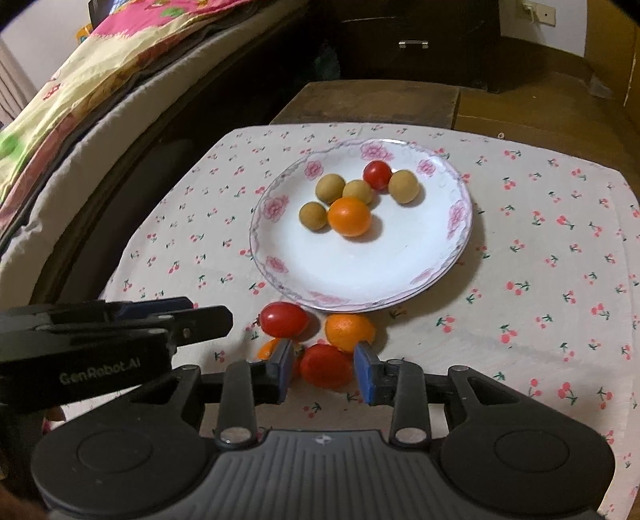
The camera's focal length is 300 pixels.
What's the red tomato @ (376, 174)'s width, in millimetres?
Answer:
26 mm
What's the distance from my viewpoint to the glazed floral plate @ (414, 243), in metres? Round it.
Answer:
0.23 m
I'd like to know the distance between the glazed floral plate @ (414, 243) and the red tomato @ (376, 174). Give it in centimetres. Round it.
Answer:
7 cm
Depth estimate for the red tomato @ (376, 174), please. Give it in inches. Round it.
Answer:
10 in
